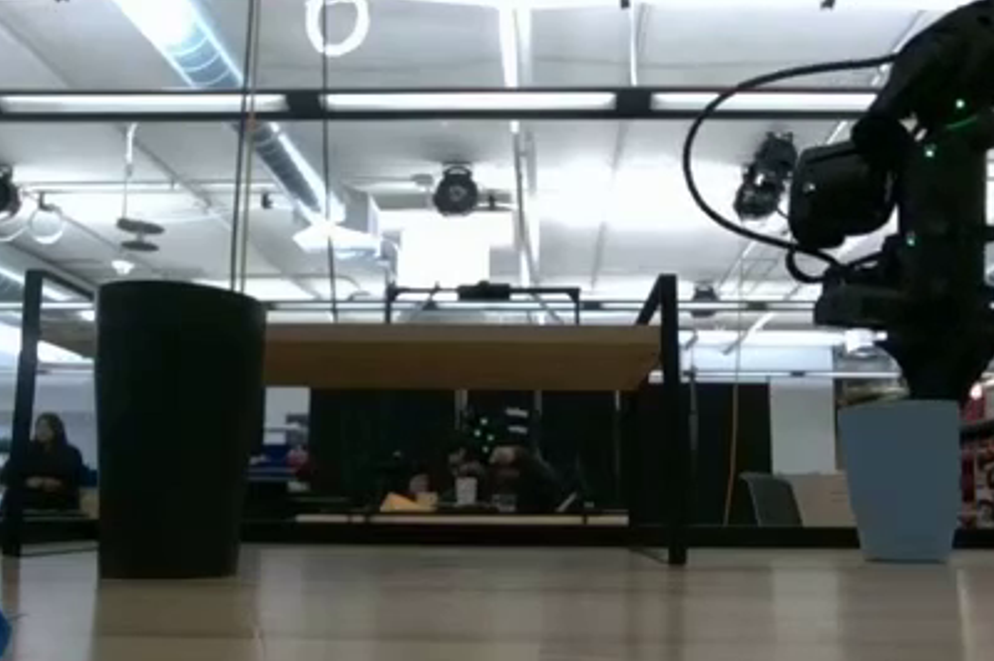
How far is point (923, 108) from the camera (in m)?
0.564
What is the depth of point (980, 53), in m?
0.526
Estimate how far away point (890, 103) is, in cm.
55.4
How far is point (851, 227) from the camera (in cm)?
60.7
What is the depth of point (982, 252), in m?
0.547
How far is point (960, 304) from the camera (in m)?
0.577
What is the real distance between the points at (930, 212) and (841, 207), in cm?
6.6
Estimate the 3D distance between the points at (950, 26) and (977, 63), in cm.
3.4
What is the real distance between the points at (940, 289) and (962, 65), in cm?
14.7
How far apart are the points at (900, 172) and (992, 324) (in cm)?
12.8
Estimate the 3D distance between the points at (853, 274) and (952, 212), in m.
0.081
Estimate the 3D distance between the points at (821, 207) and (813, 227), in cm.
1.9
